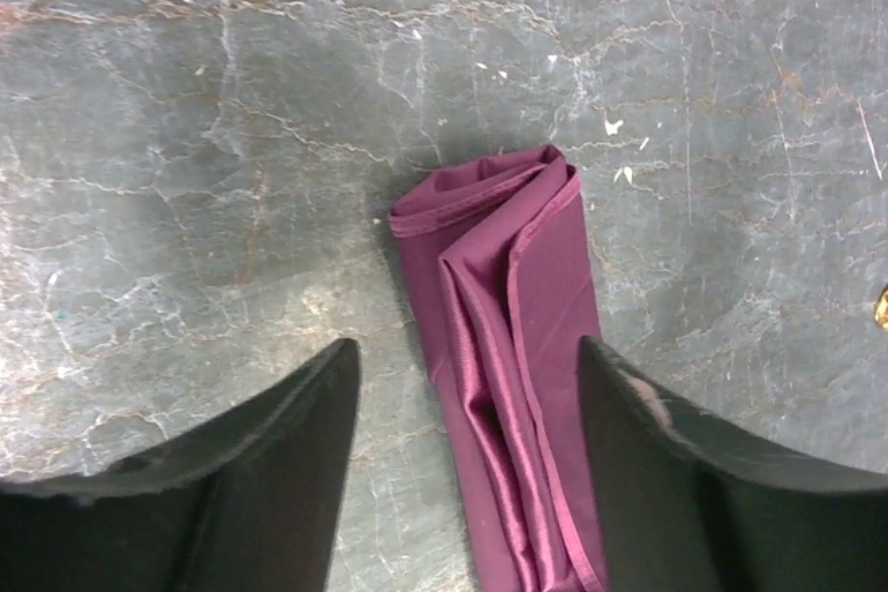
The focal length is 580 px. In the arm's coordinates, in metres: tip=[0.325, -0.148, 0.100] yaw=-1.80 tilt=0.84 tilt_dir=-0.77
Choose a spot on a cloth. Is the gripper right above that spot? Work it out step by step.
Cloth: pixel (489, 228)
Spot straight below the gripper: (351, 288)
Error right in the image ≈ 0.036 m
Error up in the image ≈ 0.025 m
Image right, in the arm's axes = (cos(yaw), sin(yaw)) = (cos(-1.80), sin(-1.80)) = (-0.227, -0.974)
Image up, in the arm's axes = (-sin(yaw), cos(yaw)) = (0.974, -0.227)
Move = error right × image right + error up × image up = 0.036 × (-0.227, -0.974) + 0.025 × (0.974, -0.227) = (0.016, -0.041) m
New position = tip + move = (0.325, -0.148) + (0.016, -0.041) = (0.341, -0.189) m
Distance to move = √(0.016² + (-0.041)²) = 0.044 m
Lined up (within 0.02 m)? 0.044 ≥ 0.02, so no
